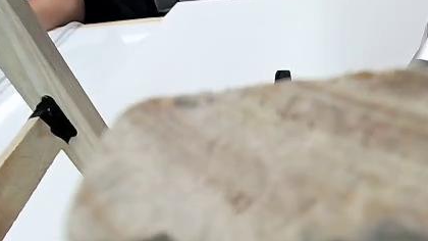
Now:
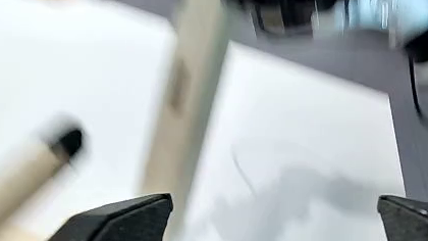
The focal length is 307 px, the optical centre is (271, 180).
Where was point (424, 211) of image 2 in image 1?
on the gripper
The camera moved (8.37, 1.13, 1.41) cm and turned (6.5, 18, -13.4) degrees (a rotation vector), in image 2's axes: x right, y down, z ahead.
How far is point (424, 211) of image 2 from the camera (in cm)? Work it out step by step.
Match in image 1: it moves with the camera, so can't triangulate
Depth ≈ 7.5 cm
